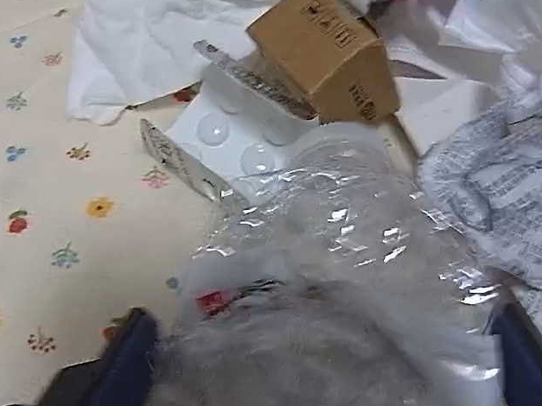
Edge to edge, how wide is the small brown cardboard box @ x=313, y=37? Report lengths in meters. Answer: approx. 0.025 m
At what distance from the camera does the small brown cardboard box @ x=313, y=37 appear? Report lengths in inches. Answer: approx. 5.5 in
